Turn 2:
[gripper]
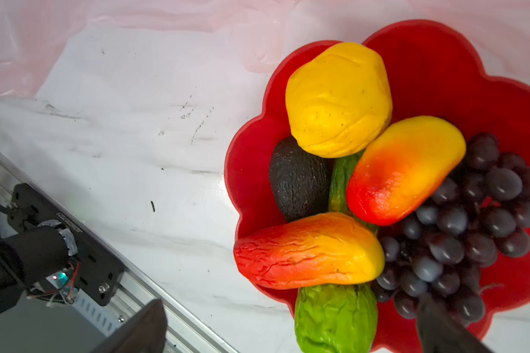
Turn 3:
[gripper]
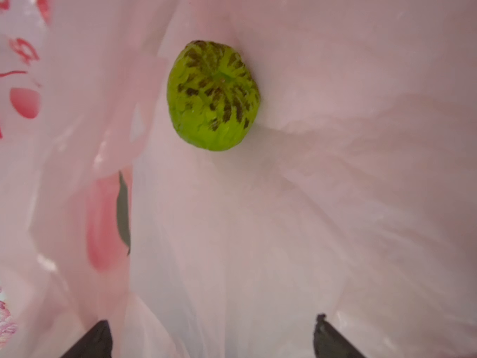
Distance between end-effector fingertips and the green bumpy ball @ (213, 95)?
12.5 cm
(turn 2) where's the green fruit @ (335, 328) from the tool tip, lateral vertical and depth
3.4 cm to the right, then 8.6 cm down, then 5.1 cm forward
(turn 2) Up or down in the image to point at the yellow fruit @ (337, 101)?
Up
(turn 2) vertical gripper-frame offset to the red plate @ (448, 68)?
6.4 cm up
